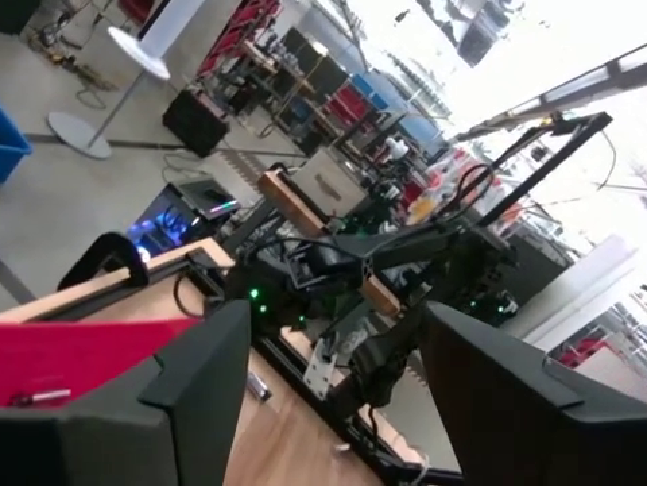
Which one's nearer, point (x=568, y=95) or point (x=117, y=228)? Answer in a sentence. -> Of point (x=568, y=95) and point (x=117, y=228), the camera is closer to point (x=117, y=228).
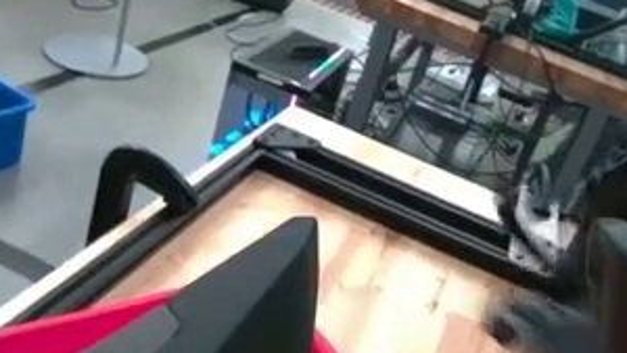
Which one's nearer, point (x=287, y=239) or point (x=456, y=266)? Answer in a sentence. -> Of point (x=287, y=239) and point (x=456, y=266), the camera is closer to point (x=287, y=239).
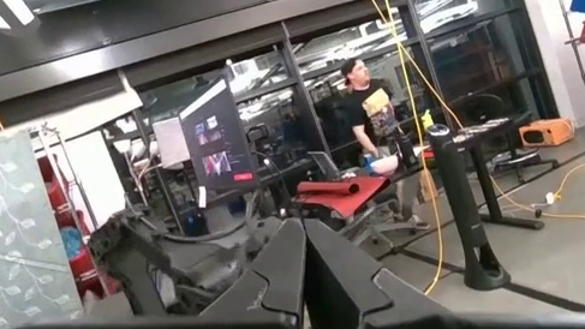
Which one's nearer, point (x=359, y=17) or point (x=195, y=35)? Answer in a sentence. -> Of point (x=359, y=17) and point (x=195, y=35), the camera is closer to point (x=195, y=35).
